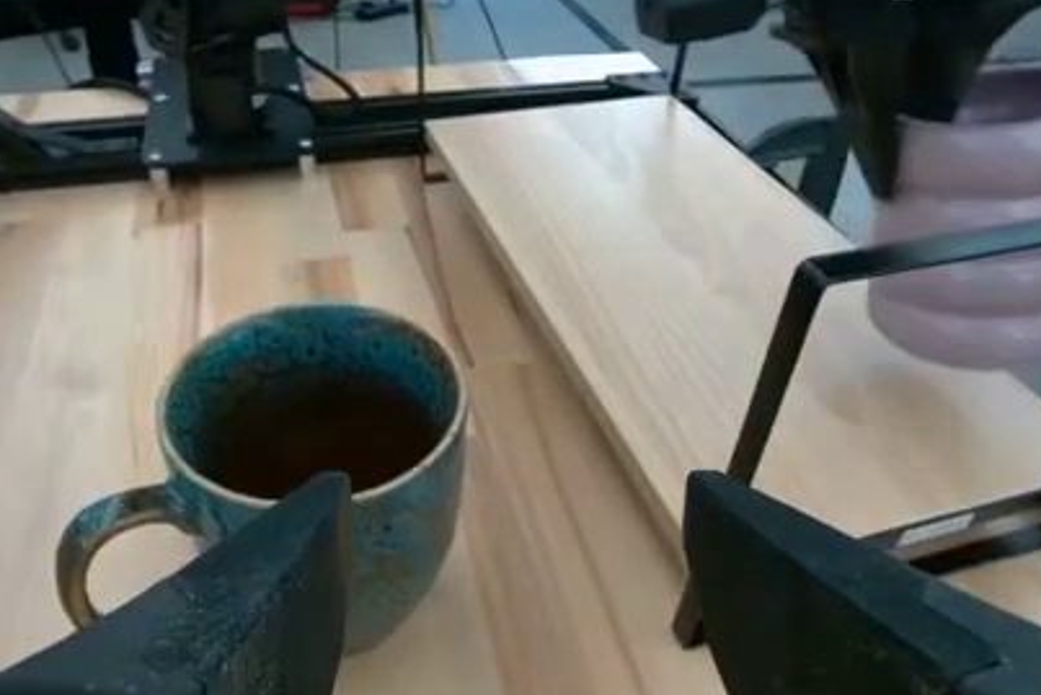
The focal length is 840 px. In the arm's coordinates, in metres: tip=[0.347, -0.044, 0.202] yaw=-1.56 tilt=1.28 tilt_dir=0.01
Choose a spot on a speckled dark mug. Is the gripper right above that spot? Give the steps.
Speckled dark mug: at (342, 342)
Where the gripper would land: below the picture
Gap right in the picture ≈ -0.050 m
Gap up in the picture ≈ 0.180 m
Picture right, in the arm's axes = (cos(yaw), sin(yaw)) = (cos(-1.56), sin(-1.56)) = (0.011, -1.000)
Picture up, in the arm's axes = (-sin(yaw), cos(yaw)) = (1.000, 0.011)
Move = gap right × picture right + gap up × picture up = -0.050 × (0.011, -1.000) + 0.180 × (1.000, 0.011) = (0.179, 0.052) m
Goal = tip + move = (0.347, -0.044) + (0.179, 0.052) = (0.526, 0.008) m
Distance to move = √(0.179² + 0.052²) = 0.186 m
Lined up (within 0.02 m)? 0.186 ≥ 0.02, so no
